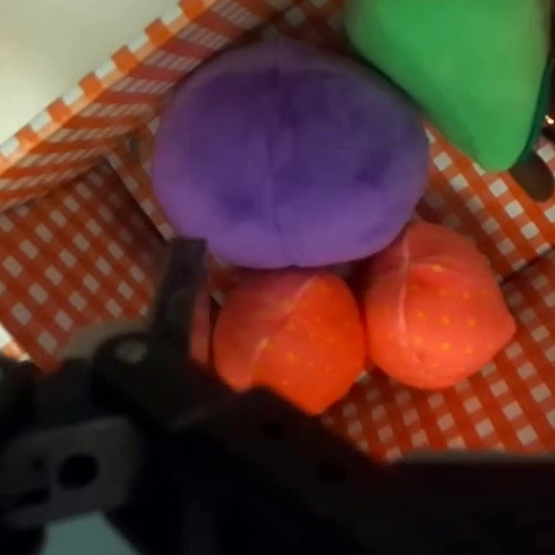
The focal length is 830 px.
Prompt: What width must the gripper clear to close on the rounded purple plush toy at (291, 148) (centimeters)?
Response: Looks like 8.1 centimeters.

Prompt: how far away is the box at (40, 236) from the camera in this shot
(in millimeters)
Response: It's roughly 254 millimeters from the lens.

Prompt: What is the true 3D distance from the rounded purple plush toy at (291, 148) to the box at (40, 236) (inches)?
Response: Roughly 3.2 inches.

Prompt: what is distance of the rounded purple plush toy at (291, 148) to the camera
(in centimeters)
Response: The depth is 24.0 centimeters.

